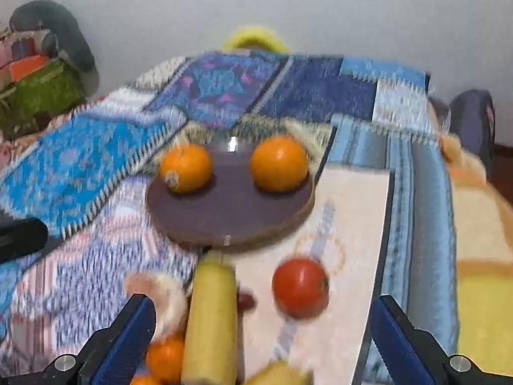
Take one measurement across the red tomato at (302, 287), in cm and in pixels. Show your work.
Actual size ≈ 4.7 cm
Edge pixels: (271, 287), (329, 287)
Size in pixels = 329 - 271 = 58 px
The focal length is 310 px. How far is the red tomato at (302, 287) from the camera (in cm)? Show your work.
Distance = focal length · actual size / size in pixels = 310 · 4.7 / 58 = 25.1 cm
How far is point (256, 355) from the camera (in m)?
0.228
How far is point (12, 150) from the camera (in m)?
0.791
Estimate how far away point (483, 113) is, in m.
1.068
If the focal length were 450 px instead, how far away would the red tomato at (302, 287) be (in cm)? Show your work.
Distance = focal length · actual size / size in pixels = 450 · 4.7 / 58 = 36.5 cm
